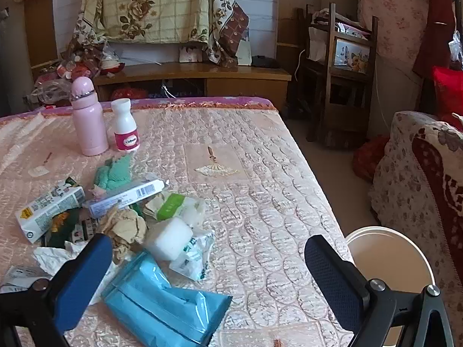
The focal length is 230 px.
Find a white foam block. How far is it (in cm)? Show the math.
Pixel: (169, 237)
Endpoints: (151, 255), (184, 221)
Apparent span = √((184 − 151)² + (255 − 221)²) = 47 px
Actual span ≈ 5.1 cm
Distance = focal length × actual span / apparent span = 230 × 5.1 / 47 = 25.0 cm
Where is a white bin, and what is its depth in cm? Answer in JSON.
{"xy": [391, 263], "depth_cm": 36.7}
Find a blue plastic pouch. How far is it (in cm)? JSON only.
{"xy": [165, 312], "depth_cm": 18.3}
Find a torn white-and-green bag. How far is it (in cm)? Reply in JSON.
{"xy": [195, 256], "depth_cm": 23.8}
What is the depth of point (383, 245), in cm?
37.6
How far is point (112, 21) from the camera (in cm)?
131.2
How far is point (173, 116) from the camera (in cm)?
62.9
